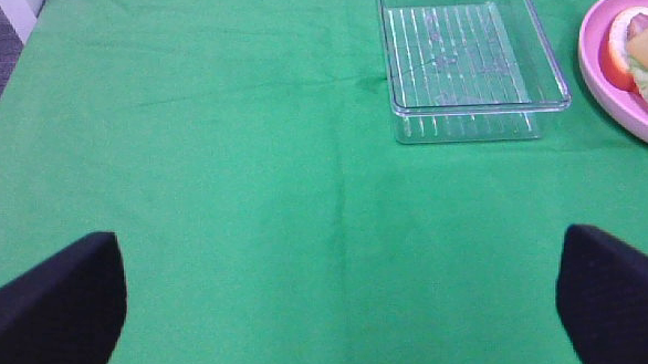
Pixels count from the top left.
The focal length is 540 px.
Q1. Is the green cloth near x=194, y=108 within a radius of 80 centimetres around the gripper fingertips? (Y/N)
A1. Y.

Q2. Along the approach direction, how far must the gripper still advance to reach the plate near x=626, y=107 (centimeters)?
A2. 30.6 centimetres.

Q3. Is the plate near x=626, y=107 to the gripper's left or to its right?
A3. Right.

